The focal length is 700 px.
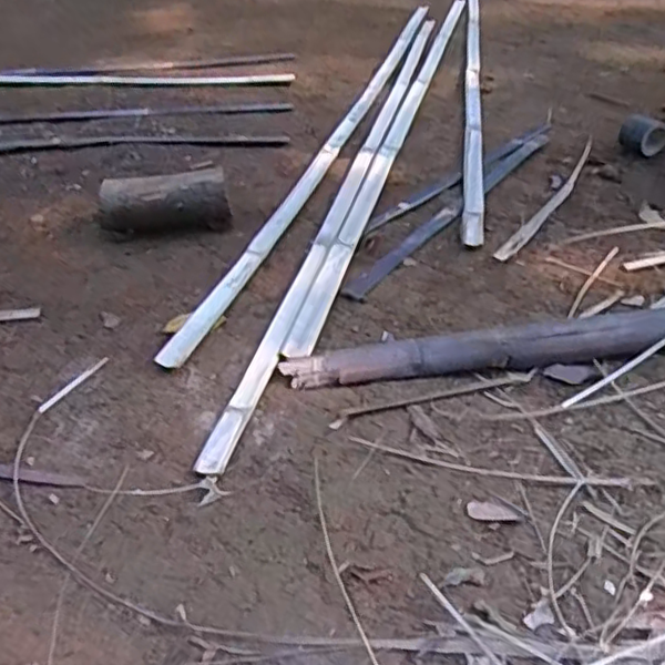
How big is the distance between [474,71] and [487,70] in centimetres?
4.7

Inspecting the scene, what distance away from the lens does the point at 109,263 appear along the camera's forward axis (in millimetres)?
1545

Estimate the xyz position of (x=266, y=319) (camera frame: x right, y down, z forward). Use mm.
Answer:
(-126, -24, 1340)

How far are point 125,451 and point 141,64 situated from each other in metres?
2.02

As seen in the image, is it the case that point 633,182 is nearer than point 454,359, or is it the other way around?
point 454,359

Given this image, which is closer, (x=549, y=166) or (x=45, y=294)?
(x=45, y=294)

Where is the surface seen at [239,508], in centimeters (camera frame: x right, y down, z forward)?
(-12.9, 24.6, 98.2)

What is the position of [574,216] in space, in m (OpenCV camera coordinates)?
(0.561, -0.268, 1.627)

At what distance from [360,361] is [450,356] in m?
0.15

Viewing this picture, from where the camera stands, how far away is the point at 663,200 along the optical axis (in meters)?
1.70

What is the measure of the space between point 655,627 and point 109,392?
0.88 m

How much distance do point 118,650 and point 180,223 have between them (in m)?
1.02

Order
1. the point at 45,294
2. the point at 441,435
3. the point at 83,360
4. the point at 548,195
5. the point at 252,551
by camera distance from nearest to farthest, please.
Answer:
1. the point at 252,551
2. the point at 441,435
3. the point at 83,360
4. the point at 45,294
5. the point at 548,195

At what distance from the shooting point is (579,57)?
2504 millimetres

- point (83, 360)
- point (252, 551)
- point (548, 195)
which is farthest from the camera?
point (548, 195)

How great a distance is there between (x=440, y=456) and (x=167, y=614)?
438 mm

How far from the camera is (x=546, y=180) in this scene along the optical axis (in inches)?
70.53

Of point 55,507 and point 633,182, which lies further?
point 633,182

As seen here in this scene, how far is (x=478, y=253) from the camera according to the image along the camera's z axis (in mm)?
1491

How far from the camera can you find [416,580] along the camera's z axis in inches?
34.52

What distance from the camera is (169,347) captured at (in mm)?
1277

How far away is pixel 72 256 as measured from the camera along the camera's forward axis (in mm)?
1583

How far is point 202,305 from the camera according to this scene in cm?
137.9
